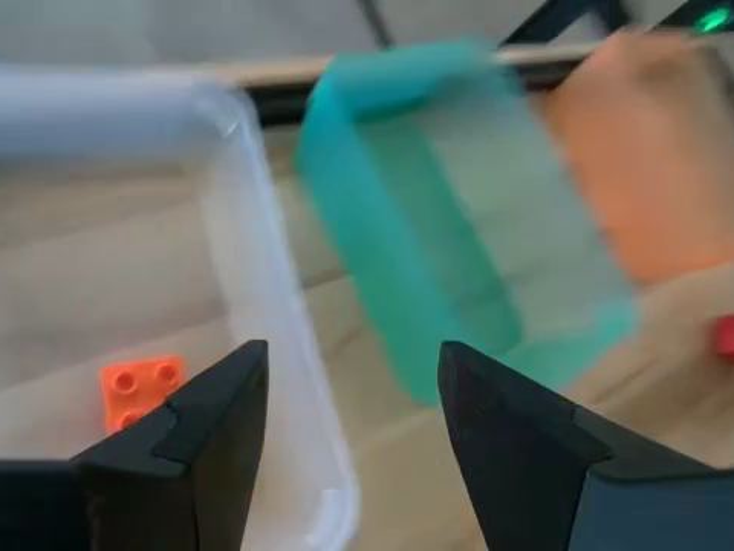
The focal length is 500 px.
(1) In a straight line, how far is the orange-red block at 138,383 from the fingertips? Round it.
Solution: 5 in.
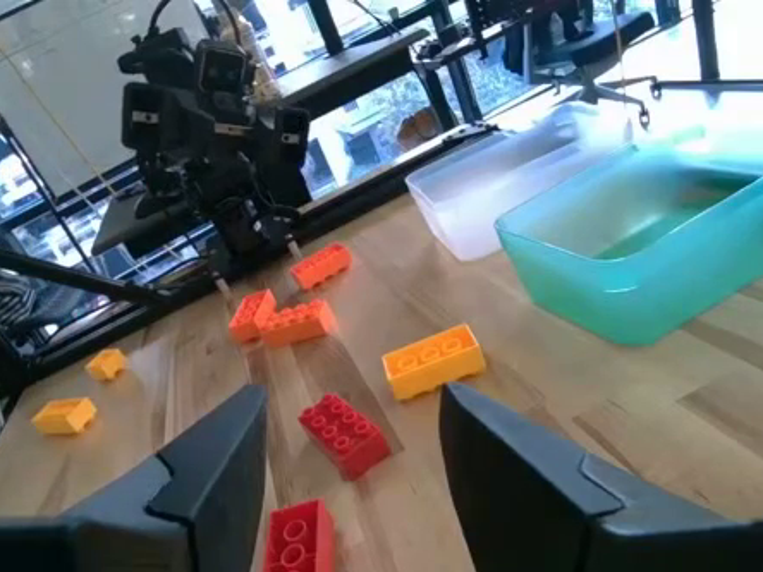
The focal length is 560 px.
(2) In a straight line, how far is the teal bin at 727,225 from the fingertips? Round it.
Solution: 12 in.
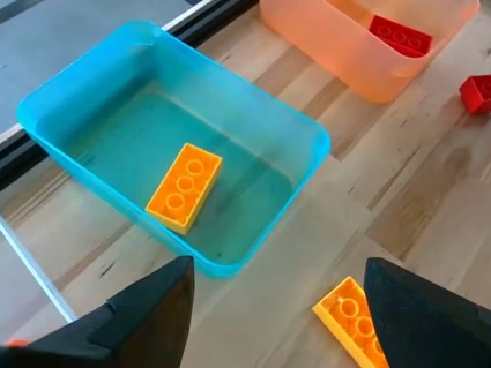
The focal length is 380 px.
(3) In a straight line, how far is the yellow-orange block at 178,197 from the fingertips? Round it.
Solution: 7 in.
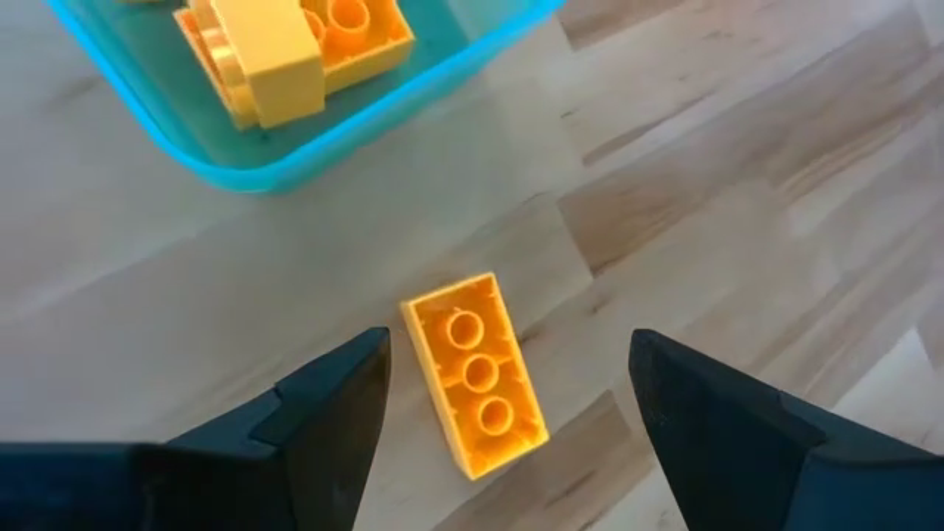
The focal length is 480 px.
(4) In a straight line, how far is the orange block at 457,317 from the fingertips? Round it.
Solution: 2 in.
